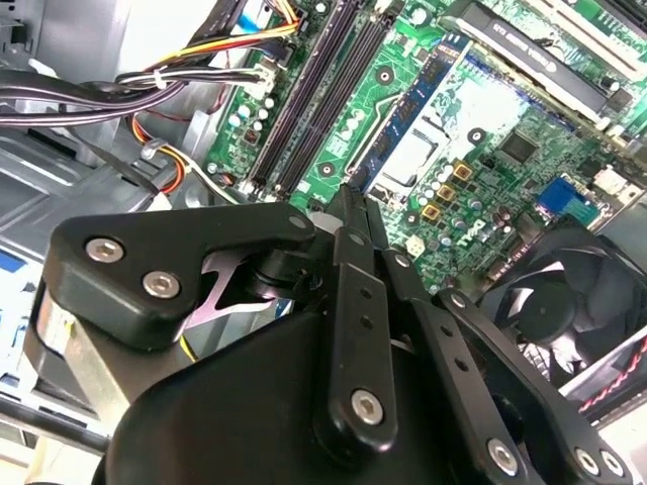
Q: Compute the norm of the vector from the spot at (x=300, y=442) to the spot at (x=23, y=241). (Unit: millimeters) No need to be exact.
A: Around 176 millimeters.
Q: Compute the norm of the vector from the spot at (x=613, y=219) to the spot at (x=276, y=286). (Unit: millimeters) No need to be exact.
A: Around 247 millimeters.
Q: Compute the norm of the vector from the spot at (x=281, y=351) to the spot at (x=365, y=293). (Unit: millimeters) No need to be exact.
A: Around 28 millimeters.
